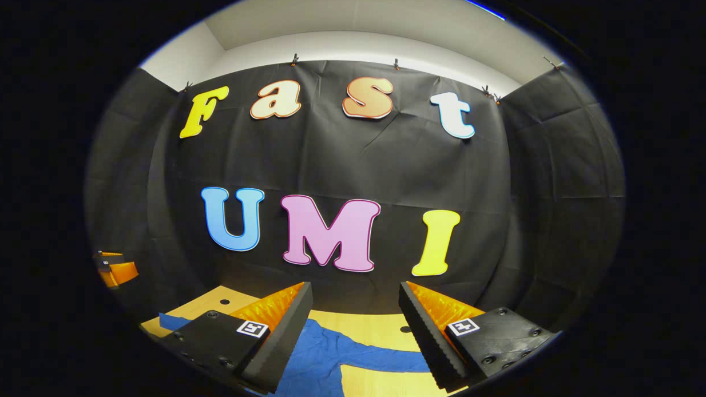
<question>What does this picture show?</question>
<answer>A fisheye view shows a two-fingered gripper above a light wooden table with blue fabric on it, facing a black backdrop with colorful letters.</answer>
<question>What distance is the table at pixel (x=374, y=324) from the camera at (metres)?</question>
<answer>0.593</answer>
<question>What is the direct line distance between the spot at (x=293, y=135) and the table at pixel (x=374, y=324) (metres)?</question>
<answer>0.904</answer>
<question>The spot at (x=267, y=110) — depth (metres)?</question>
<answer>0.572</answer>
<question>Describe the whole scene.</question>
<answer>Two black and orange gripper fingers reach in from the bottom over a light wooden surface with a blue cloth lying on it. Behind it hangs a black curtain decorated with colorful letters spelling "Fast UMI". White walls and a ceiling are visible above the curtain, and the round fisheye image is surrounded by black.</answer>
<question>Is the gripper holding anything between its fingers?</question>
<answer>No, it's empty.</answer>
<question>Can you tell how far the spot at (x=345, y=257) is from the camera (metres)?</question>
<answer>0.617</answer>
